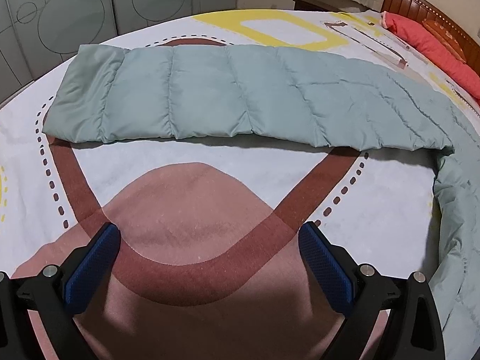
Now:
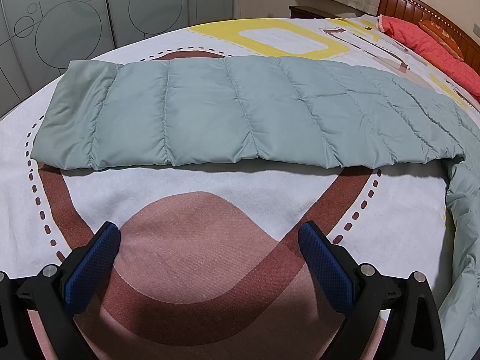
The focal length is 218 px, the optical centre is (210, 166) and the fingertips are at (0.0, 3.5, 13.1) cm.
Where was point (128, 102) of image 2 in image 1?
[136, 82]
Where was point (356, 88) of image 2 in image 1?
[349, 78]
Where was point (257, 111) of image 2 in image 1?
[253, 93]
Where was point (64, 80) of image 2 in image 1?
[76, 62]
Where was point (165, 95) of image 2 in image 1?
[170, 78]
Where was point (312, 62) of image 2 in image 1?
[308, 53]
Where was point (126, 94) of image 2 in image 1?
[134, 75]
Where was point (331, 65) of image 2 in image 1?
[327, 57]
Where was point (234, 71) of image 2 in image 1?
[234, 58]
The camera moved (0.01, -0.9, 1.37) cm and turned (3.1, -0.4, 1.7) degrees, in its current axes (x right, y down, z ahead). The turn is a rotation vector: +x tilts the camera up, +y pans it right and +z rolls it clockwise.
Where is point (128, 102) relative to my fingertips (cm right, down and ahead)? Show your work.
Same point in image 1: (136, 82)
Lens distortion: too large to triangulate
Depth by eye ≈ 14.9 cm
Right of the camera ≈ -6.2 cm
Down from the camera ≈ -4.7 cm
From the fingertips = (right, down, depth) - fingertips = (-6.2, -4.7, 14.9) - (0.0, 3.5, 13.1) = (-6.2, -8.2, 1.8) cm
Is that point where the fingertips would close? no
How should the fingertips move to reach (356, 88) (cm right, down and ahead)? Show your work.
Same point in image 1: (349, 78)
Lens distortion: too large to triangulate
Depth by eye ≈ 16.4 cm
Right of the camera ≈ 13.9 cm
Down from the camera ≈ -7.4 cm
From the fingertips = (right, down, depth) - fingertips = (13.9, -7.4, 16.4) - (0.0, 3.5, 13.1) = (13.9, -10.9, 3.3) cm
Is that point where the fingertips would close? no
